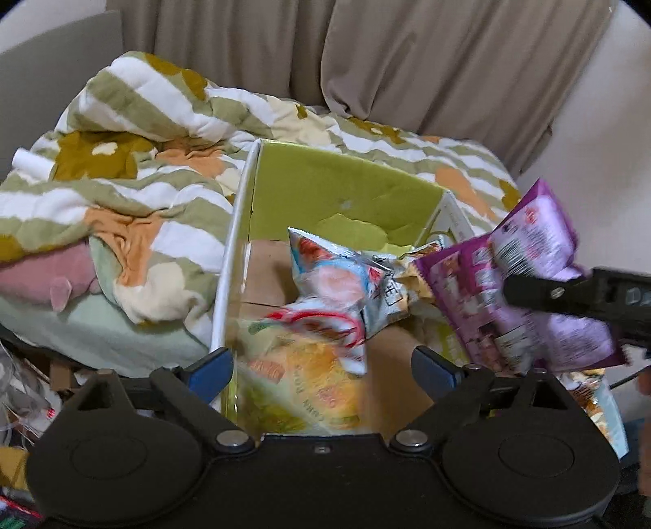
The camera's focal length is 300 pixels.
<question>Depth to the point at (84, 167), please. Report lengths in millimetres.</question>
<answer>About 467mm.</answer>
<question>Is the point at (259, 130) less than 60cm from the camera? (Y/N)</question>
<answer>N</answer>
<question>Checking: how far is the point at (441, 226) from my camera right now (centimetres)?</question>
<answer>Somewhere near 34.2cm.</answer>
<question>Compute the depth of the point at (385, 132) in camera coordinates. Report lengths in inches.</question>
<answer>It's roughly 41.4in from the lens.</answer>
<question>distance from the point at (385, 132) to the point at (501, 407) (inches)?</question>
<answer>It's about 45.7in.</answer>
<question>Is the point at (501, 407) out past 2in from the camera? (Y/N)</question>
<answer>Y</answer>
